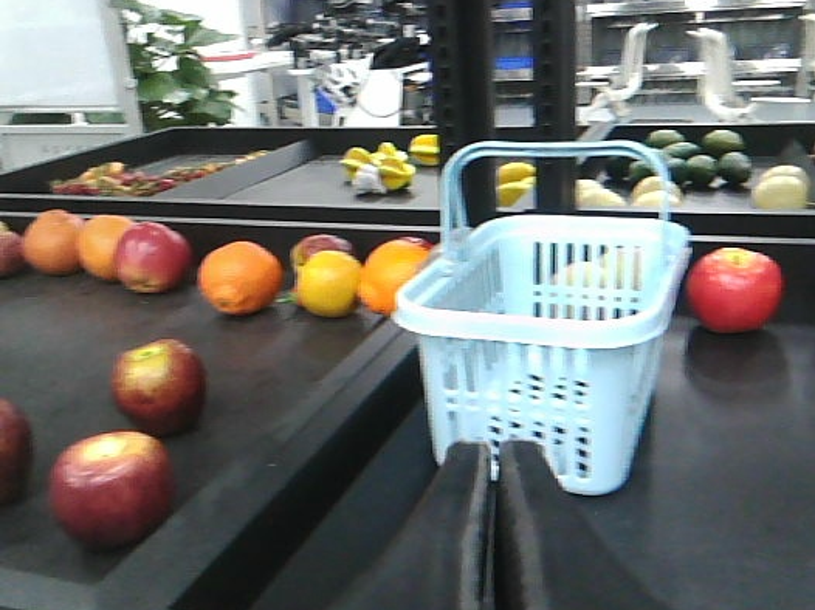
true width of the red apple at pixel (735,284) (millimeters) = 98
closer: the red apple at pixel (735,284) or the orange at pixel (239,276) = red apple
the orange at pixel (239,276) - width (millimeters) = 100
